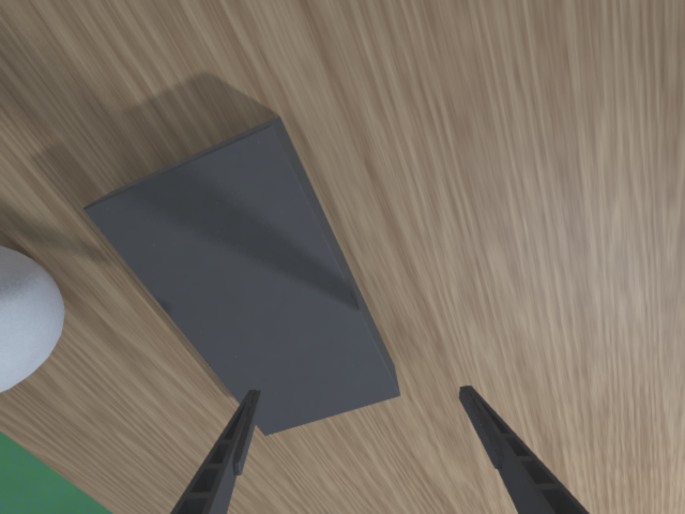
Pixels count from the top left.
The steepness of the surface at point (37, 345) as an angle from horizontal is 78°.
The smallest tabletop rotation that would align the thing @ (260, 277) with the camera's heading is 19°.
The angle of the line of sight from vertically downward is 28°.
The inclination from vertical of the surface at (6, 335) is 26°.
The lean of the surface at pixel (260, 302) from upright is 90°.
